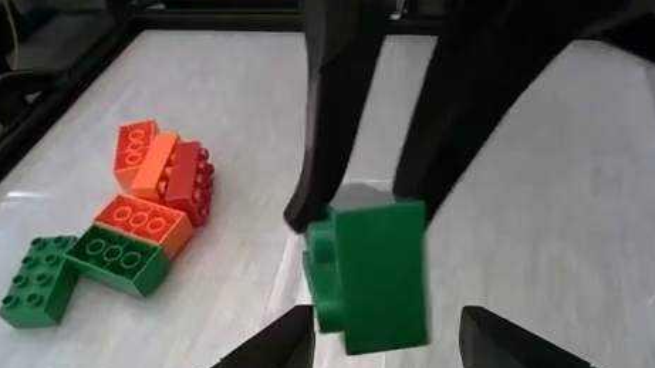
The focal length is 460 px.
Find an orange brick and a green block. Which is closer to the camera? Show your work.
Orange brick: pixel (149, 222), depth ≈ 32.6 cm
Green block: pixel (33, 309), depth ≈ 29.2 cm
Depths: 29.2 < 32.6
Closer to the camera: green block
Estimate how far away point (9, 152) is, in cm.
42.2
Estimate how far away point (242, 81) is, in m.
0.479
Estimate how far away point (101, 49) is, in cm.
52.5
